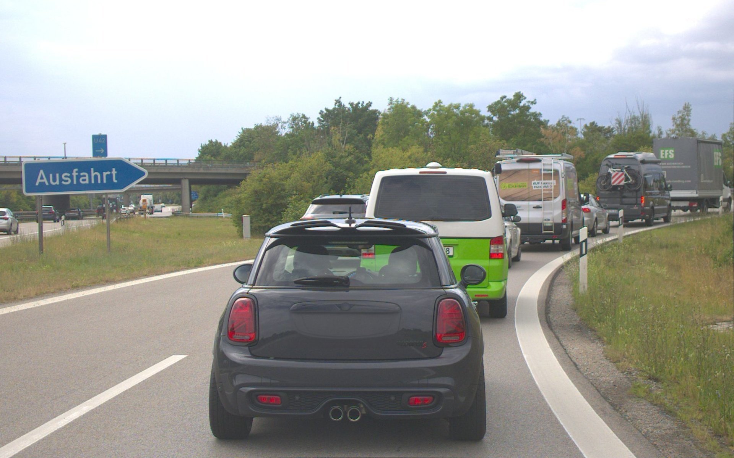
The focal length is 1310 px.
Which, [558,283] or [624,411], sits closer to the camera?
[624,411]

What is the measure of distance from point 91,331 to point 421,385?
27.2 feet

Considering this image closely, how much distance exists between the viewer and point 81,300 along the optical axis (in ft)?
63.8

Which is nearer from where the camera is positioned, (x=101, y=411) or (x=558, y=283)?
(x=101, y=411)

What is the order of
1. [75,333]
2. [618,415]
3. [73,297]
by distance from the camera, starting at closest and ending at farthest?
1. [618,415]
2. [75,333]
3. [73,297]

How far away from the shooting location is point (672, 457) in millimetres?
8288

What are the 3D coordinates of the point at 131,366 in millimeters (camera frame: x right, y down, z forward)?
(-2159, 1317, 12140)

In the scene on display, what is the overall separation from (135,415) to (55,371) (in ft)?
8.70

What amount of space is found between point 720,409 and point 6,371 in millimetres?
6205

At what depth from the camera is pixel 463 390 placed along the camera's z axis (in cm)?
781

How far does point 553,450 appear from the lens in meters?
8.15

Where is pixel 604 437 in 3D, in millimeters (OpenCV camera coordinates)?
(1570, 1388, 8557)

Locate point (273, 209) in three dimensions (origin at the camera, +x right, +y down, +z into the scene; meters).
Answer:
(-4.82, -0.78, 69.30)

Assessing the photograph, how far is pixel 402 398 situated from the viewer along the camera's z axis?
7.76m

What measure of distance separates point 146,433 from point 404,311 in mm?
2099

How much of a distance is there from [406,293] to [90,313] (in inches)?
396

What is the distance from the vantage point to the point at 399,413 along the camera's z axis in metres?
7.76

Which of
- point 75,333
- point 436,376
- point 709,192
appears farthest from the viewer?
point 709,192

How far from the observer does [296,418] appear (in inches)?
310

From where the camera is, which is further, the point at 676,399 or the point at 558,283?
the point at 558,283

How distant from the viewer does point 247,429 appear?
7.99 m

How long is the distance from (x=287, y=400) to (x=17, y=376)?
14.9ft

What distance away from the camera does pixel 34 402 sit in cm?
997
